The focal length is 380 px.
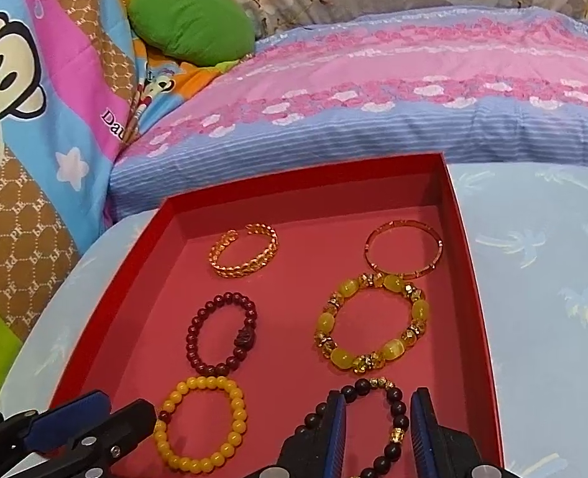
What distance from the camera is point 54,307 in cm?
37.3

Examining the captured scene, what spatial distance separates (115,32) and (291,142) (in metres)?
0.53

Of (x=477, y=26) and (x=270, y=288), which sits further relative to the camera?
(x=477, y=26)

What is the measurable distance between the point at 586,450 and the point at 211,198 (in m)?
0.32

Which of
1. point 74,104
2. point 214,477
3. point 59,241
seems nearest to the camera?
point 214,477

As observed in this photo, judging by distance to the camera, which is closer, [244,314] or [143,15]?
[244,314]

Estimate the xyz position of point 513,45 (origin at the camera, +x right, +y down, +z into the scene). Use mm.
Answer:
(393, -403, 597)

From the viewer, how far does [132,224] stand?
1.494ft

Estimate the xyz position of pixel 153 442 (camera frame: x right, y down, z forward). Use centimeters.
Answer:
(-9.2, 11.7, 20.0)

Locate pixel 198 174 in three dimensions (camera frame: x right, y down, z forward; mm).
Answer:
(-122, -83, 476)

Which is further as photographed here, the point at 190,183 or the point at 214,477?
the point at 190,183

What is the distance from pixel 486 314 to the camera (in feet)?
0.66

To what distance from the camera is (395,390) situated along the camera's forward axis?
0.584ft

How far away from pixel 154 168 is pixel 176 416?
36.3cm

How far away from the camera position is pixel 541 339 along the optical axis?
17.5cm

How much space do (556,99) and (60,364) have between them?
586 millimetres

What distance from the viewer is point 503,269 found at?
22.4 cm

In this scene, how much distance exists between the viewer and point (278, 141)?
42.8cm

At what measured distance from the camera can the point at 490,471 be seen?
0.205ft

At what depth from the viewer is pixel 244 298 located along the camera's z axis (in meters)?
0.27

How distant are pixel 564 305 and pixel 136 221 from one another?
17.90 inches

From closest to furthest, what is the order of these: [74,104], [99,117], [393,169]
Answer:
1. [393,169]
2. [74,104]
3. [99,117]

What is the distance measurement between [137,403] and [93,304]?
0.23 metres
